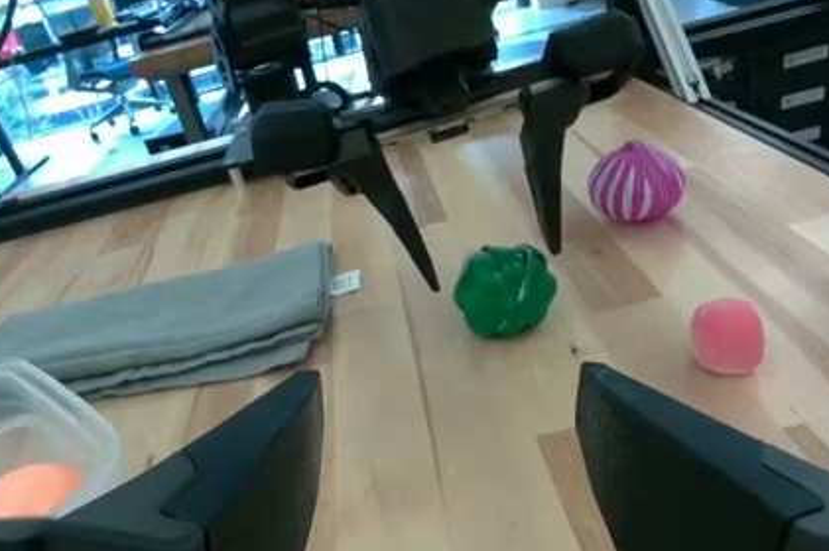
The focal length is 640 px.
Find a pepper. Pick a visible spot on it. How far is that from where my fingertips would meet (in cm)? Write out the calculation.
Where the fingertips would meet: at (446, 396), depth ≈ 11.0 cm
Pepper: at (505, 288), depth ≈ 31.7 cm
Ahead = object depth - fingertip depth = 31.7 - 11.0 = 20.7 cm
Right of the fingertips ≈ 4.8 cm
Down from the fingertips ≈ -1.7 cm
Distance = √(ahead² + right² + down²) = √(20.7² + 4.8² + (-1.7)²) = 21.3 cm
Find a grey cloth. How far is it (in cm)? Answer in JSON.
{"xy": [215, 325], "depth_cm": 39.4}
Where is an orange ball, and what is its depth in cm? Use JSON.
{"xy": [32, 490], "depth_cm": 20.5}
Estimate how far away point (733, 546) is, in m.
0.06
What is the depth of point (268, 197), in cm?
60.0
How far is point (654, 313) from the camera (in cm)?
32.5
